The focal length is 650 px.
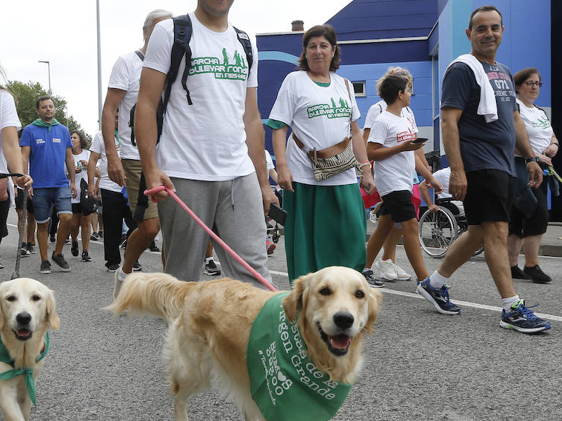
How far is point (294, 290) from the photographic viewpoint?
2.37 metres

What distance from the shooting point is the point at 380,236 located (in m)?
7.02

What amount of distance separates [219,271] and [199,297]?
5058 millimetres

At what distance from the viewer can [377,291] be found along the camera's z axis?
244 centimetres

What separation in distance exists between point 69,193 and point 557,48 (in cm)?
1746

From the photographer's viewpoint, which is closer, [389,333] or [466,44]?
[389,333]

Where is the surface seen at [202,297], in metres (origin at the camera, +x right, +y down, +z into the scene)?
(-0.34, 0.37, 2.73)

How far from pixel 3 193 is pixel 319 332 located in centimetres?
245

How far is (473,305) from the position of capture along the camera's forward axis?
5880 mm

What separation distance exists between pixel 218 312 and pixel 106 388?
134cm

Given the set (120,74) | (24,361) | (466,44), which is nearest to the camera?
(24,361)

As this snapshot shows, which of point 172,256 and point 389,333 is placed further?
point 389,333

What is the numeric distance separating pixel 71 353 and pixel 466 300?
3671mm

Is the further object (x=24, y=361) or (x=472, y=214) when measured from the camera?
(x=472, y=214)

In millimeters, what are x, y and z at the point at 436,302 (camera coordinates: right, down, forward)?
(1304, 776, 5542)

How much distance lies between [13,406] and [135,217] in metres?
1.12

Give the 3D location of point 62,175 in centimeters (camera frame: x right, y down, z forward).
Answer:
(-295, -47, 856)

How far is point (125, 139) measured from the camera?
20.2 ft

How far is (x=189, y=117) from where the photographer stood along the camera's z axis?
3369 mm

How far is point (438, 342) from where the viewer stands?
4.58 meters

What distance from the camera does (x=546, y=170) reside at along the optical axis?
7.98 meters

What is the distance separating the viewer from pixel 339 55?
5.27 m

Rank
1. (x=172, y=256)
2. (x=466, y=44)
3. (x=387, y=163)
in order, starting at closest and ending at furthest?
(x=172, y=256)
(x=387, y=163)
(x=466, y=44)
